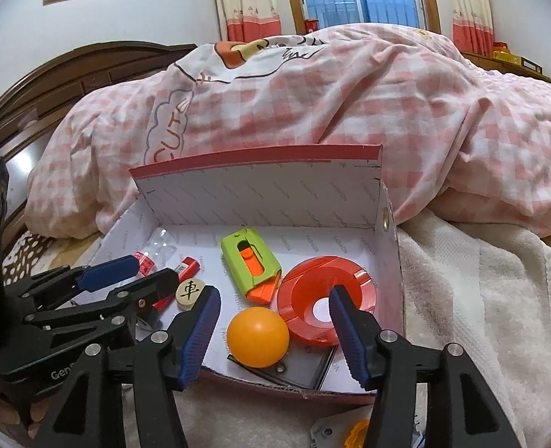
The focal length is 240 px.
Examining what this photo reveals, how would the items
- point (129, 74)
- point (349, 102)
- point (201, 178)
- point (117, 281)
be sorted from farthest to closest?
point (129, 74) → point (201, 178) → point (349, 102) → point (117, 281)

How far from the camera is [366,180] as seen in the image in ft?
0.619

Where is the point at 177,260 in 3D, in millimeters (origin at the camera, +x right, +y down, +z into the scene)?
(-106, 39, 241)

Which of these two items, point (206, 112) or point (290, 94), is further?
point (206, 112)

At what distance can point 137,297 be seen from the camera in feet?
0.380

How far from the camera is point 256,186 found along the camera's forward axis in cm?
22.5

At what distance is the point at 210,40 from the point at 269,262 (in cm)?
249.2

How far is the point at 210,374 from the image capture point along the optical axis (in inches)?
4.51

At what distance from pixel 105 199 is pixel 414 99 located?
423mm

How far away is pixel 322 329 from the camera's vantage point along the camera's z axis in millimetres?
141

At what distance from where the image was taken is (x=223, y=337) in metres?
0.169

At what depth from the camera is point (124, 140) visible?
27.3 cm

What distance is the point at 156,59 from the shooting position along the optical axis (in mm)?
1201

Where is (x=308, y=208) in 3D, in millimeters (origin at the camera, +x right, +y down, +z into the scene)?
(32, -15, 229)

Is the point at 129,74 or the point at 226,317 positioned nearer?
the point at 226,317

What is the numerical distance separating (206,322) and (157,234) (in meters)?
0.235

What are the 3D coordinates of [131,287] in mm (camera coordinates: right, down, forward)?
(-86, 37, 120)

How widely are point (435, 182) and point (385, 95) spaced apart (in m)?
0.092

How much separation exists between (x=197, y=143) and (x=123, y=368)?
247 millimetres

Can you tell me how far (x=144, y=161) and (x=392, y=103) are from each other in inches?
11.58

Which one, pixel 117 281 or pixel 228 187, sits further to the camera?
pixel 228 187

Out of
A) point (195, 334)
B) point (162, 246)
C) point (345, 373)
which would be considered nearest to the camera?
point (195, 334)

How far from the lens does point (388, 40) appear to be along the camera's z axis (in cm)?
35.0
